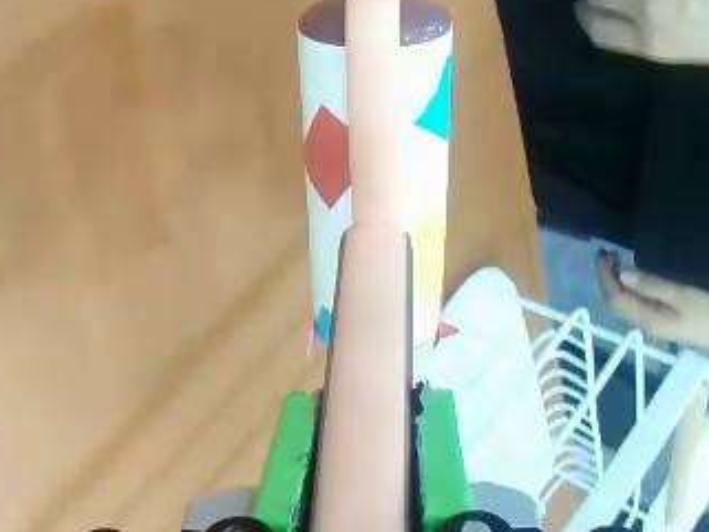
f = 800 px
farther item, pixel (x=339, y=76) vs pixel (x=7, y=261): Pixel (x=7, y=261).
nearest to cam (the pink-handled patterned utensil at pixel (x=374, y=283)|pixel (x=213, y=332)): The pink-handled patterned utensil at pixel (x=374, y=283).
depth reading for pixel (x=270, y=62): 28.1 centimetres.
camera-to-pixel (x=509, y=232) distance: 46.4 centimetres.
